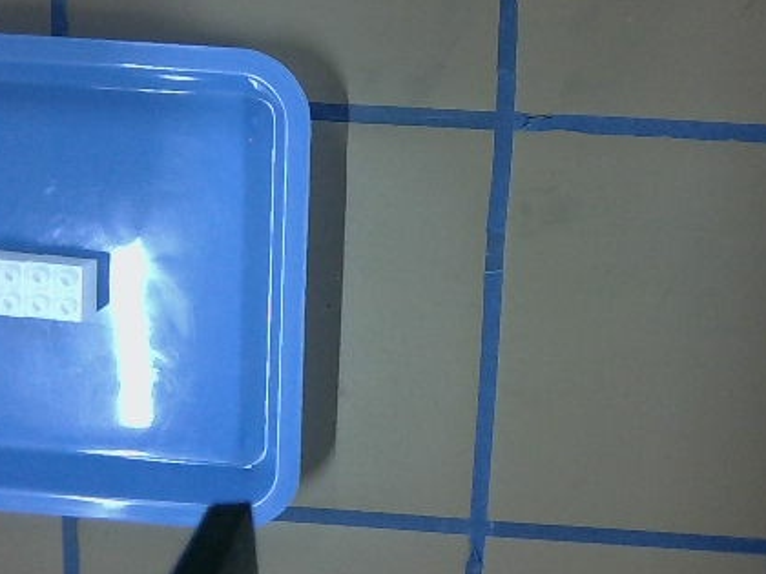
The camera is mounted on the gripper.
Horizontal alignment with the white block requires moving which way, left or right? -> left
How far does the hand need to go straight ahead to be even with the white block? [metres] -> approximately 0.307 m
